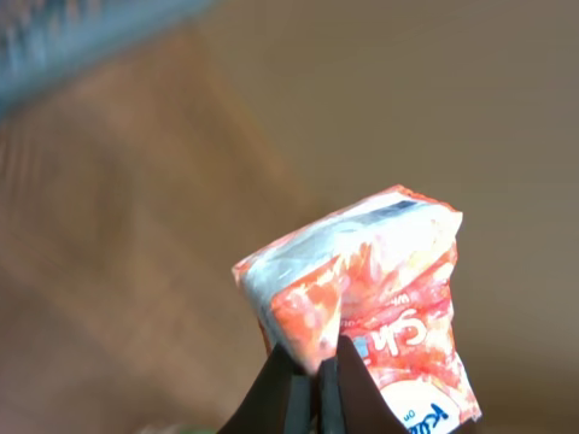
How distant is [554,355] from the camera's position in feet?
2.33

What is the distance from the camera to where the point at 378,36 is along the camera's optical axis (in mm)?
467

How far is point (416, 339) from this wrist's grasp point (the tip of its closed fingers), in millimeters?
32

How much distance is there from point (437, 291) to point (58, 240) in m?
0.38

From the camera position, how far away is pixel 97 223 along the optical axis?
41.6 cm

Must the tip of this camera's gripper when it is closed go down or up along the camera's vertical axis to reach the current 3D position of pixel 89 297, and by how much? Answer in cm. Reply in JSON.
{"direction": "down", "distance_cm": 4.4}

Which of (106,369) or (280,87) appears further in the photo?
(280,87)

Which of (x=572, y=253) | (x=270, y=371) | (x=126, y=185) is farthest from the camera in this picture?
(x=572, y=253)

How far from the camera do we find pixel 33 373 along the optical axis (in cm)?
34.6

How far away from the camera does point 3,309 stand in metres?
0.34

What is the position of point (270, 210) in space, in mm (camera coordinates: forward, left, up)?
(608, 28, 10)

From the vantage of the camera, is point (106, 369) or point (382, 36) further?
point (382, 36)

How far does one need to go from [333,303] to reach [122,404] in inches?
15.28

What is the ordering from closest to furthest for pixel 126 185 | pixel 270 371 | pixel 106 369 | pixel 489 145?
pixel 270 371 < pixel 106 369 < pixel 126 185 < pixel 489 145

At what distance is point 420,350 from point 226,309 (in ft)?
1.39

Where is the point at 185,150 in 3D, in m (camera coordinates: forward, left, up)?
(0.519, 0.135, 0.087)

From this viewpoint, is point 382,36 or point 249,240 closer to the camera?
point 382,36

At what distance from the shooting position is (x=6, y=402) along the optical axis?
32.9cm

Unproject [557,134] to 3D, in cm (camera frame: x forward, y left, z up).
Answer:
(44.9, -32.4, 10.0)

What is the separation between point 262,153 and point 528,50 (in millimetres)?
382

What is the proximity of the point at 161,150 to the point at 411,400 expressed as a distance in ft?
1.48

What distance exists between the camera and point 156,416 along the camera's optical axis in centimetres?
41.0

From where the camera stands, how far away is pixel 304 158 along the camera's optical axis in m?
0.65

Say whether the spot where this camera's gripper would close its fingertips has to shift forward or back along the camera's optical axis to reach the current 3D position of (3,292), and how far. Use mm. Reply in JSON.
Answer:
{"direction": "forward", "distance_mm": 250}

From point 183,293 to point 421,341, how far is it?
399 mm

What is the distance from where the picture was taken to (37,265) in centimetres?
36.8

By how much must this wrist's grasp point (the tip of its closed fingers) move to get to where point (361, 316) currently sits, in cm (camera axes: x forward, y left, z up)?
(0.5, -1.3, 0.8)
